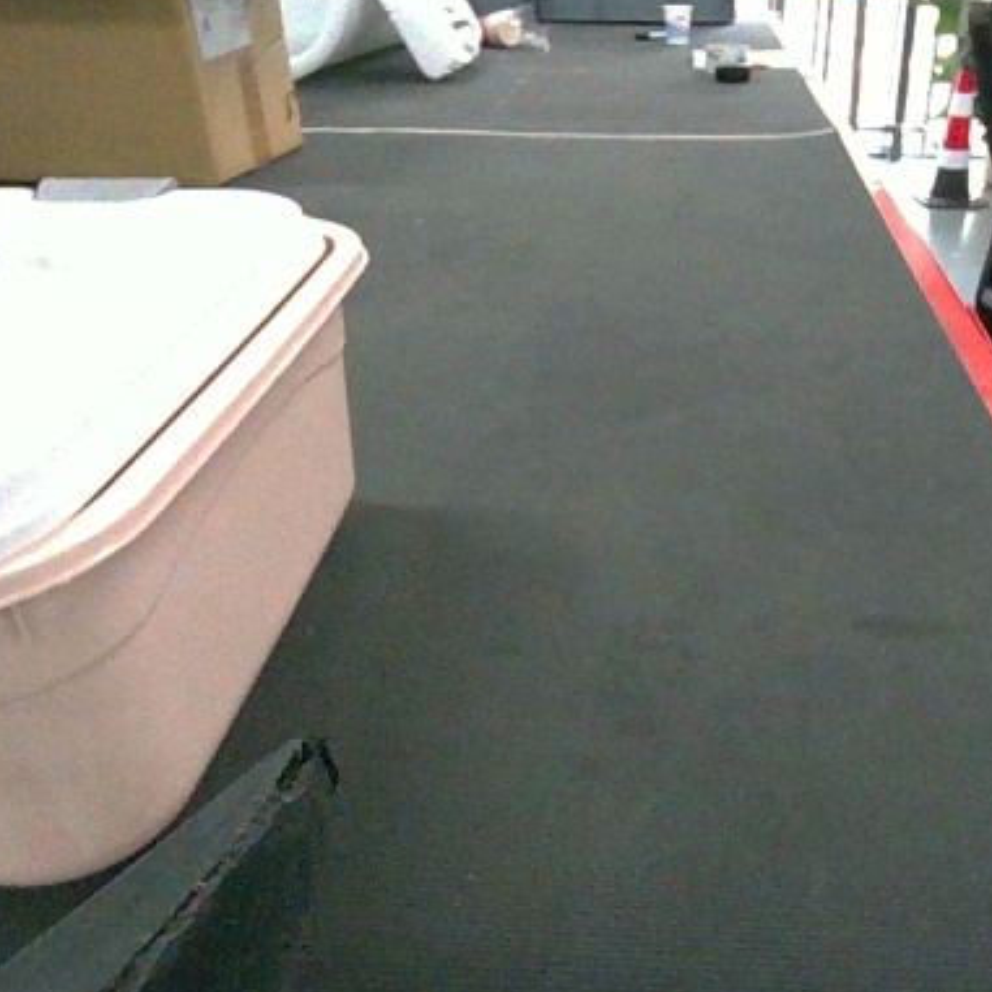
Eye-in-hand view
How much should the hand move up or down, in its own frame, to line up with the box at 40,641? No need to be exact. In the gripper's own frame, the vertical correction needed to align with the box at 40,641 is 10 cm down.
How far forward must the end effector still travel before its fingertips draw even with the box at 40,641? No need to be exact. For the fingertips to be even with the box at 40,641, the arm must advance 15 cm.
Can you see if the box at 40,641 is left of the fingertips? Yes.
